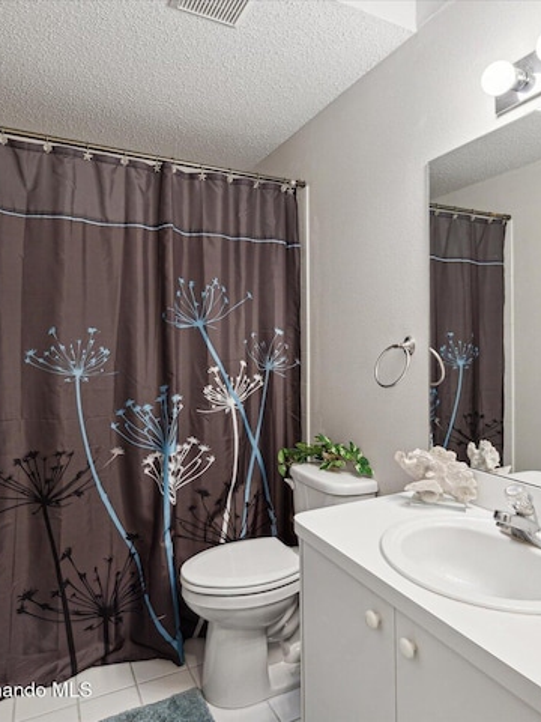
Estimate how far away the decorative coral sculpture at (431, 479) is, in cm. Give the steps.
Endpoints: (397, 464), (473, 472)
Real size ≈ 23.3 cm
Apparent size = √((473 − 397)² + (472 − 464)²) = 76 px
Focal length ≈ 460 px
Depth = focal length × real size ÷ apparent size = 460 × 23.3 ÷ 76 = 141.0 cm
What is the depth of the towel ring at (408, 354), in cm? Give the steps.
Endpoints: (409, 335), (382, 388)
Real size ≈ 21.0 cm
Apparent size = √((409 − 382)² + (388 − 335)²) = 59 px
Depth = focal length × real size ÷ apparent size = 460 × 21.0 ÷ 59 = 163.7 cm
